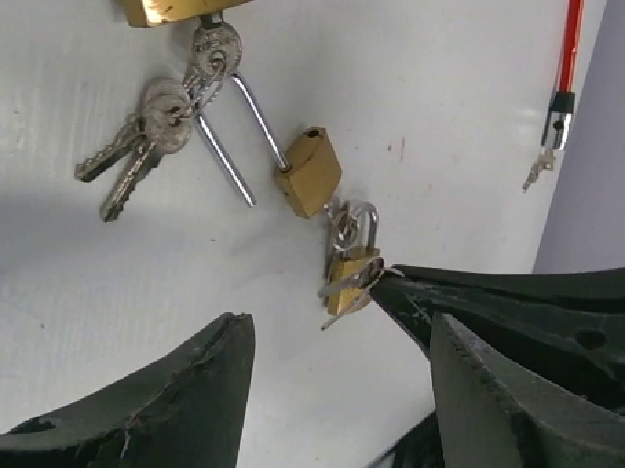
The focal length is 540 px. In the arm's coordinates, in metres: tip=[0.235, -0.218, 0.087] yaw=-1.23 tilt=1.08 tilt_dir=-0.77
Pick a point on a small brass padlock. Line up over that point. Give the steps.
Small brass padlock: at (313, 176)
Where the gripper would land: (161, 260)
Error right in the picture: about 0.070 m
Error up in the picture: about 0.011 m
Picture right, in the arm's axes = (cos(yaw), sin(yaw)) = (cos(-1.23), sin(-1.23)) = (0.334, -0.942)
Picture up, in the arm's axes = (-sin(yaw), cos(yaw)) = (0.942, 0.334)
Move = error right * picture right + error up * picture up = 0.070 * (0.334, -0.942) + 0.011 * (0.942, 0.334) = (0.034, -0.062) m
Target = tip + move = (0.235, -0.218) + (0.034, -0.062) = (0.269, -0.280) m
Length of the move = sqrt(0.034^2 + (-0.062)^2) = 0.071 m
Lined up before the move (within 0.02 m)? 0.071 >= 0.02, so no
